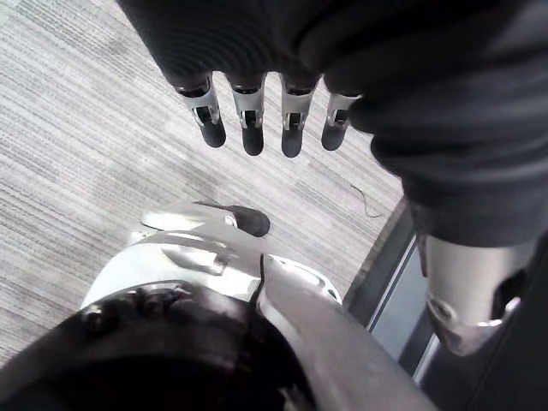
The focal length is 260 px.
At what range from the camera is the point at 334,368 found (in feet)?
0.267

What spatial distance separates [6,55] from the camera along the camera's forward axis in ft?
1.511

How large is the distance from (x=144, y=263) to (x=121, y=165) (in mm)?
472

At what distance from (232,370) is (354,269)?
596mm

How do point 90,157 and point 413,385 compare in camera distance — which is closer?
point 413,385

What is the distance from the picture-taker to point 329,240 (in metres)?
0.622

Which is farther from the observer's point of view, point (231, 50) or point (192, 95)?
point (192, 95)

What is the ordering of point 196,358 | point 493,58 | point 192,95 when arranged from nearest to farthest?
point 493,58 < point 196,358 < point 192,95

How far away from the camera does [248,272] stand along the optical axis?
0.121m

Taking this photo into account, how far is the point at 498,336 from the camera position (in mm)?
625

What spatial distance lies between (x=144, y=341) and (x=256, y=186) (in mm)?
501

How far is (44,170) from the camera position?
0.484m

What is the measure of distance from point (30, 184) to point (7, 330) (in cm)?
27.8

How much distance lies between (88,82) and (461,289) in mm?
650

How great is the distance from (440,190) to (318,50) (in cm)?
4.4

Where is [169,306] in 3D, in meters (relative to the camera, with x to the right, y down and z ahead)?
(-0.043, 0.035, 0.099)

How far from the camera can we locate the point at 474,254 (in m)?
0.072

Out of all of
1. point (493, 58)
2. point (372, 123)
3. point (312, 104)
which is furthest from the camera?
point (312, 104)

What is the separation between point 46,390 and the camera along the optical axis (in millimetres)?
72

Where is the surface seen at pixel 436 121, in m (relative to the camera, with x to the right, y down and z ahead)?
(0.031, -0.018, 0.052)

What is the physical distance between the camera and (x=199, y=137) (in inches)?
21.36

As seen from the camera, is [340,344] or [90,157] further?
[90,157]

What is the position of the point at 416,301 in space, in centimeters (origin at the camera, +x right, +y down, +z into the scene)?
(29.1, 19.2, 56.8)
